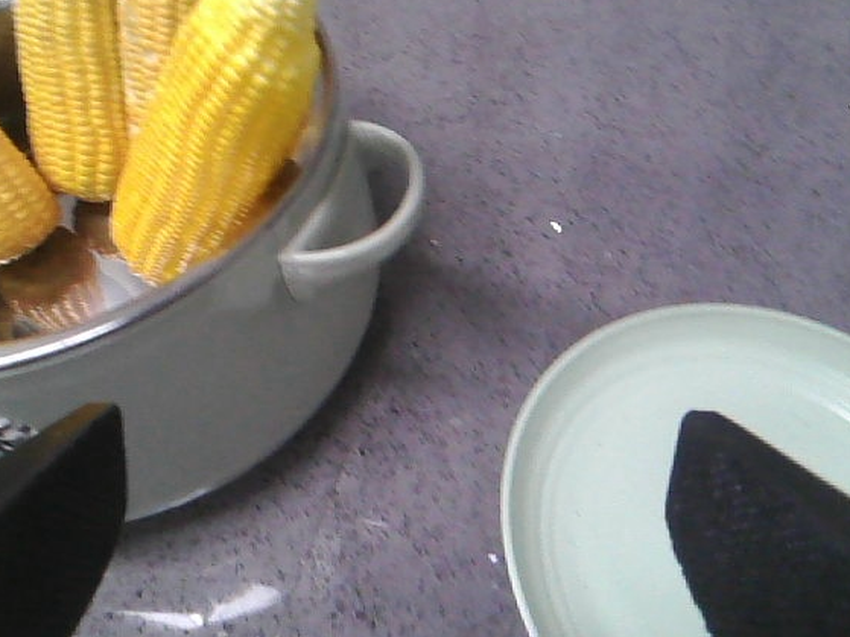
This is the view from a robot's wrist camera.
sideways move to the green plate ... right: 74 millimetres
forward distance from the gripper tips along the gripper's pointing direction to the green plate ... 128 millimetres
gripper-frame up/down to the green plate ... down: 143 millimetres
